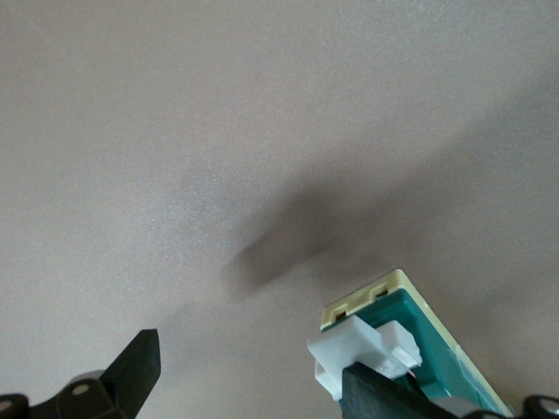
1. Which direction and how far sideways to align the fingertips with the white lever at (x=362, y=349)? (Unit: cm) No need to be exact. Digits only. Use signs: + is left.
-4
